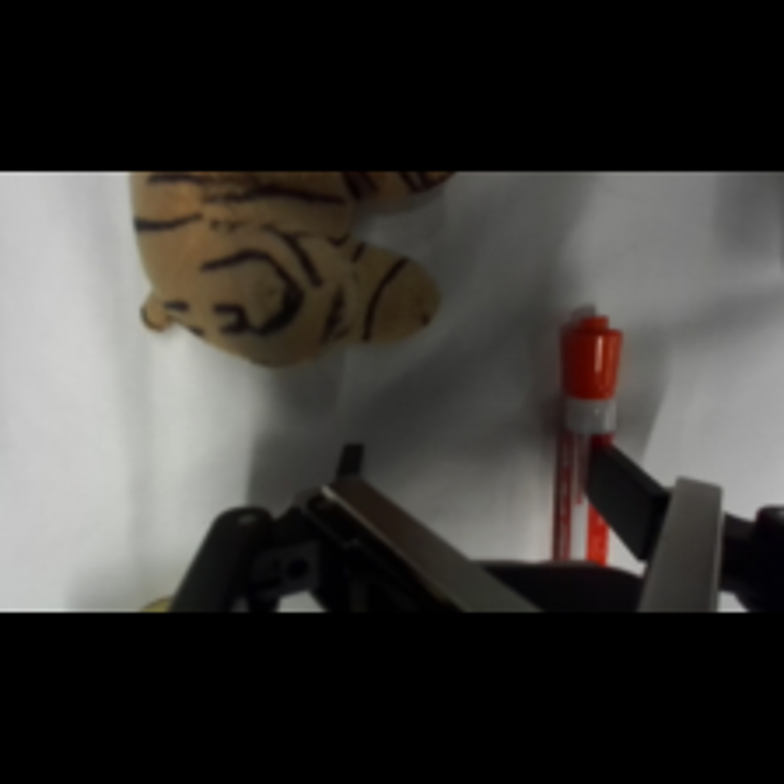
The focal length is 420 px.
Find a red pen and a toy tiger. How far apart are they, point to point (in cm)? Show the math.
Red pen: pixel (582, 428), depth ≈ 15.9 cm
Toy tiger: pixel (281, 264), depth ≈ 7.9 cm
Difference across the image ≈ 9.9 cm
Depth difference = 15.9 − 7.9 = 8.0 cm
Distance = √(difference across the image² + depth difference²) = √(9.9² + 8.0²) = 12.7 cm
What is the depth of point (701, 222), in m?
0.152
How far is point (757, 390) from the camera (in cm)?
16.7
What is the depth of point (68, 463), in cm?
16.0
